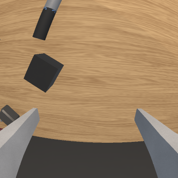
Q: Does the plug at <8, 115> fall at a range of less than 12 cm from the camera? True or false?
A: false
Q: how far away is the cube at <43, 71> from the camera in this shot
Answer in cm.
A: ~12 cm
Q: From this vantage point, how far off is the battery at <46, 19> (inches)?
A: ~5 in
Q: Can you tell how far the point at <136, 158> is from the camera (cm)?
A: ~50 cm
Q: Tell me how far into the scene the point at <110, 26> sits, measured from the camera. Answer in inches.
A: ~5 in
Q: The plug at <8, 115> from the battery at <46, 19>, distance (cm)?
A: ~16 cm
